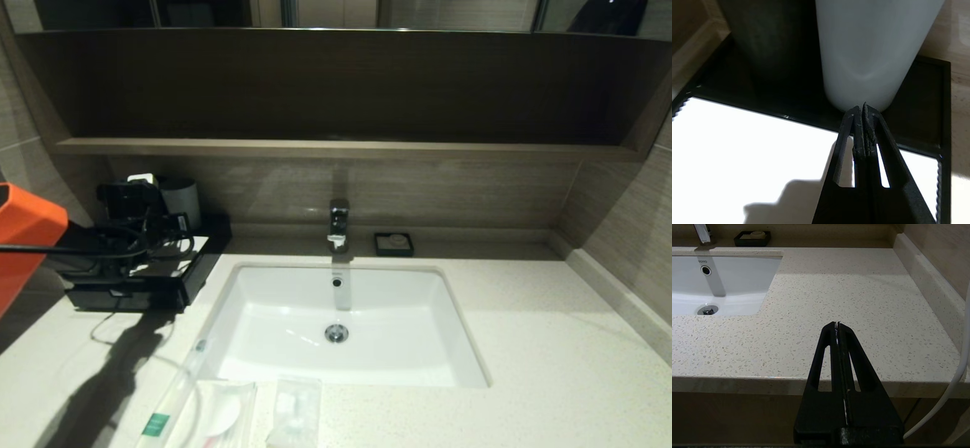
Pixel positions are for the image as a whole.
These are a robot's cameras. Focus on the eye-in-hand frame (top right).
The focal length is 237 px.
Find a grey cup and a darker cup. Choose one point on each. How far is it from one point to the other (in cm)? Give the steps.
Grey cup: pixel (863, 47), depth ≈ 13.2 cm
Darker cup: pixel (765, 35), depth ≈ 15.1 cm
Difference across the image ≈ 6.2 cm
Depth difference = 15.1 − 13.2 = 1.9 cm
Distance = √(difference across the image² + depth difference²) = √(6.2² + 1.9²) = 6.5 cm
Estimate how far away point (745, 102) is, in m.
0.183
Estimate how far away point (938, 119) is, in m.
0.190
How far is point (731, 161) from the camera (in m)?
0.157
